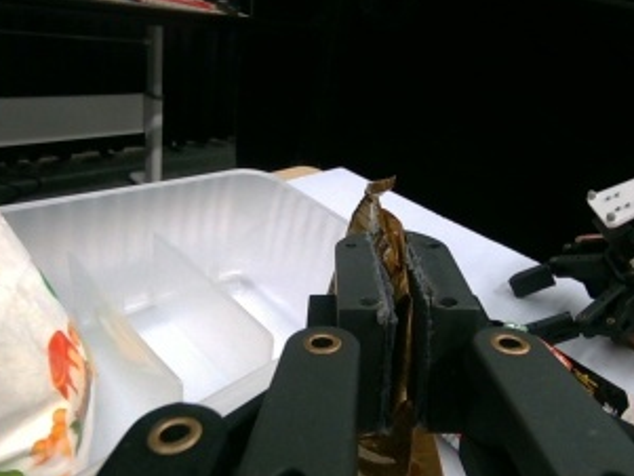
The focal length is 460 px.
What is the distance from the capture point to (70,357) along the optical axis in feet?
0.706

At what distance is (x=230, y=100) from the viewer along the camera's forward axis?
229.7cm

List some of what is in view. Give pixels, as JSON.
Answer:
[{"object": "crinkled brown foil", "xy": [371, 215]}]

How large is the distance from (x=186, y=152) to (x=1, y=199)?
805mm

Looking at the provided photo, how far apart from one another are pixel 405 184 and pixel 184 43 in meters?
1.186

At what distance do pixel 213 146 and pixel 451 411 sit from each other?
2.392m

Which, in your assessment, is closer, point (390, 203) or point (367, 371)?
point (367, 371)

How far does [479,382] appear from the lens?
0.067 meters

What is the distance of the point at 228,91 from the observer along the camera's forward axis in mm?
2263

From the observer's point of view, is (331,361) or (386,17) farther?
(386,17)

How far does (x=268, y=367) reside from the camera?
243 mm

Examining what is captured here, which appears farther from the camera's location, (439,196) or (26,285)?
(439,196)

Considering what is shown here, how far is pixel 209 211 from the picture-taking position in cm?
34.2

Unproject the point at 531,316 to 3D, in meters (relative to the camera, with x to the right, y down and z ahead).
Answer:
(0.203, 0.075, 0.419)

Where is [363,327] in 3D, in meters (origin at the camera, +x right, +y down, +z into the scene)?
(0.008, 0.015, 0.078)

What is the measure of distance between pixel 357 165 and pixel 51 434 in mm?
1508

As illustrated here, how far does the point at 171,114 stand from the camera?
213.1 centimetres

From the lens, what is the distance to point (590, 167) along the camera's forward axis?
112.3cm
